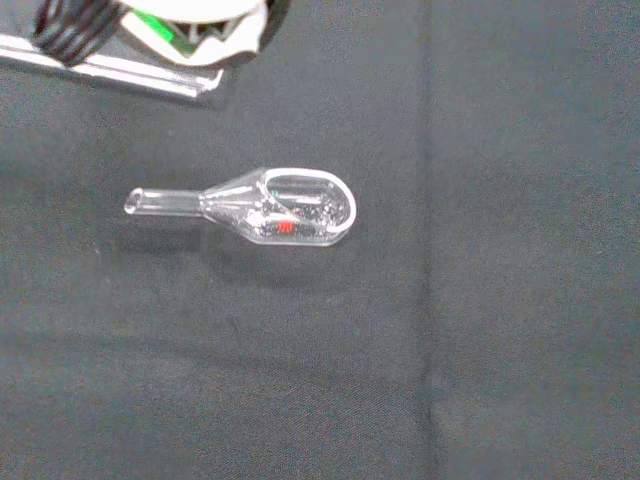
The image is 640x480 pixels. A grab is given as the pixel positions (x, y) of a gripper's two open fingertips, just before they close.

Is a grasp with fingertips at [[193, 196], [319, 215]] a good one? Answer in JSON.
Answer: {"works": false, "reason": "too_narrow"}

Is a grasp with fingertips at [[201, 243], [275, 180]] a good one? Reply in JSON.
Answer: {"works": false, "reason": "finger_hits_object"}

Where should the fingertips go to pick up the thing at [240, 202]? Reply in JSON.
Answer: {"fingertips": [[245, 261], [267, 157]]}

